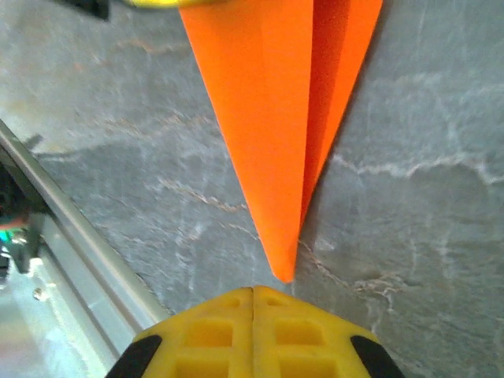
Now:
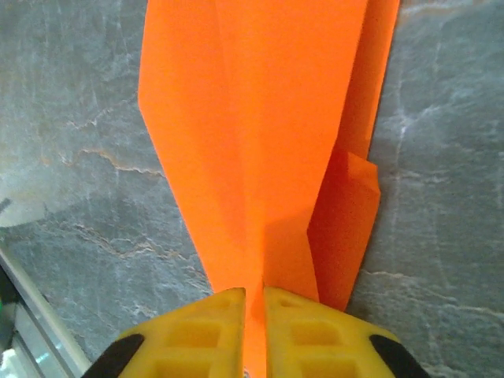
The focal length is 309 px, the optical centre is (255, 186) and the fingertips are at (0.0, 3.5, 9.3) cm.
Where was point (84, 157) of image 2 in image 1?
[117, 50]
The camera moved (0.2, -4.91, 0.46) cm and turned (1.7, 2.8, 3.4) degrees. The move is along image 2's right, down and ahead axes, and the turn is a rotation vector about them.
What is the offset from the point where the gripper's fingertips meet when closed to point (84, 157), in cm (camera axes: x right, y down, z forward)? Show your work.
In image 1: (117, 50)
Lens distortion: small
With the camera's turn undone = (117, 50) rotated by (-1.7, -2.8, -3.4) degrees = (93, 67)
Disparity in y = 67 - 157 = -90 px
Pixels from centre = 67 - 186 = -119 px
Depth = (focal length × move down - pixels from centre × move ahead) / disparity = (309 × (-4.91) - (-119) × 0.46) / (-90) = (-1517.19 - (-54.74)) / (-90) = -1462.45 / (-90) = 16.2 cm
Right of the camera = (x - centre x) × depth / focal length = (84 - 255) × 16.2 / 309 = -9.0 cm
Down from the camera = (y - centre y) × depth / focal length = (157 - 186) × 16.2 / 309 = -1.5 cm
Offset = (right, down, depth) - fingertips = (-9.0, -1.5, 16.2) - (0.0, 3.5, 9.3) = (-9.0, -5.0, 6.9) cm
Is that point where the fingertips would close? no
